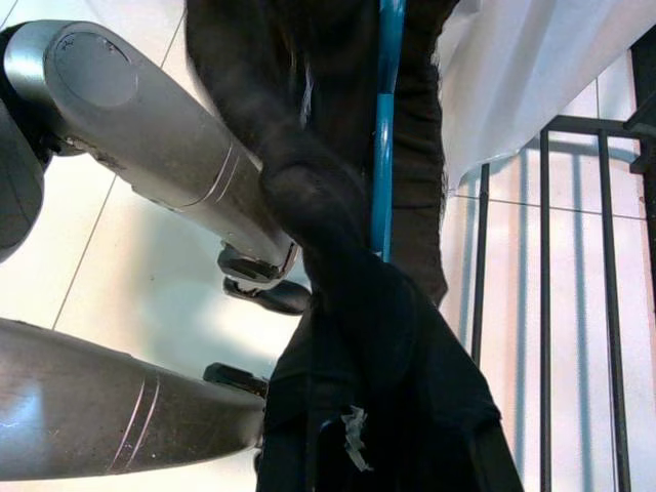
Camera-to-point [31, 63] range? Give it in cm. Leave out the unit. 26.7
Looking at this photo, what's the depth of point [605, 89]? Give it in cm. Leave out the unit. 94.3
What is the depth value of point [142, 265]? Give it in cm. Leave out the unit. 86.9
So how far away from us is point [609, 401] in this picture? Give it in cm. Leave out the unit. 68.7
